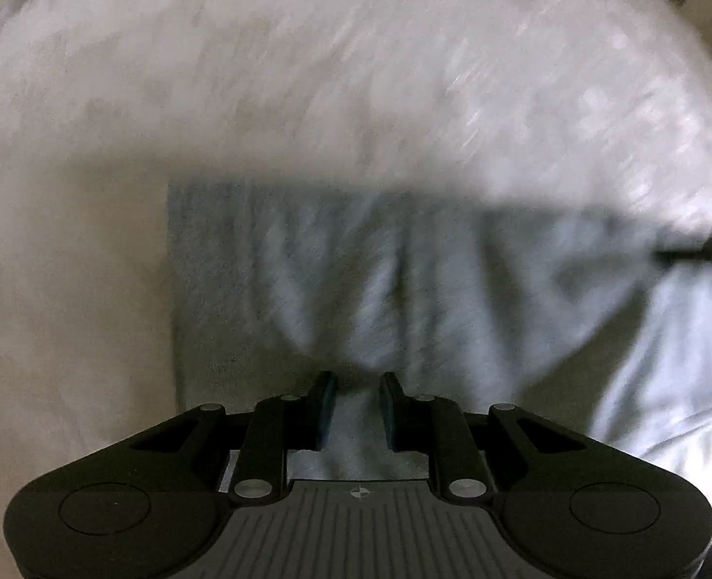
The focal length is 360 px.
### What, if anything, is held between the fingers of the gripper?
Nothing appears to be held between the fingers of the gripper.

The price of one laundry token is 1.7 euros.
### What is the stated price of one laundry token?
The stated price of one laundry token is 1.7 euros.

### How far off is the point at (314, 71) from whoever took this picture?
20.1 centimetres

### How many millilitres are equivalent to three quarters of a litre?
Three quarters of a litre is equivalent to 750 millilitres.

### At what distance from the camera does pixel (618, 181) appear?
22.6 centimetres

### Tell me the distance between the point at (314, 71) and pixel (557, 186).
17.2 centimetres

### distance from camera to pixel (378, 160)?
18.5 centimetres

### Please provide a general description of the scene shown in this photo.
A black two-fingered gripper extends into view from the bottom of the image. Beyond it, a wrinkled grey fabric lies on a pale, mottled surface, and the background is somewhat blurred.

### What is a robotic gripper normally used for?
A robotic gripper is normally used for grasping, holding and moving objects.

